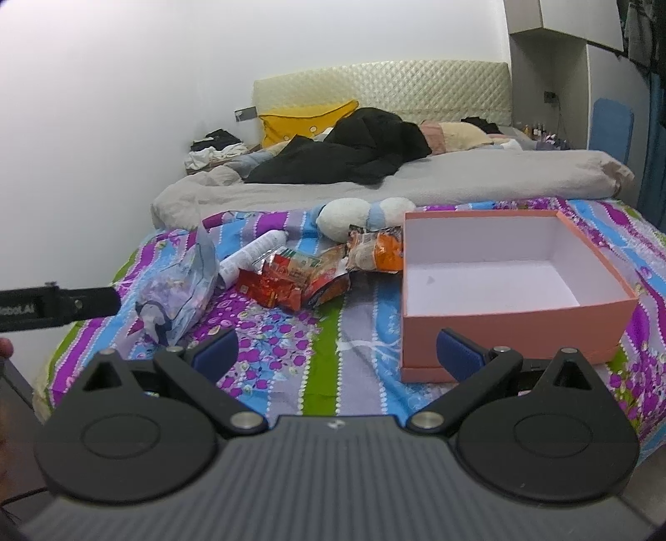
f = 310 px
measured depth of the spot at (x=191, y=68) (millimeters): 1801
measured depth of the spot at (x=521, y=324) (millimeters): 307
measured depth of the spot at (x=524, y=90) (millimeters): 1697
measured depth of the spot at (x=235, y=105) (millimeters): 2045
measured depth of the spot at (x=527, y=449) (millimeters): 41
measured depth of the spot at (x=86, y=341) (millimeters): 501
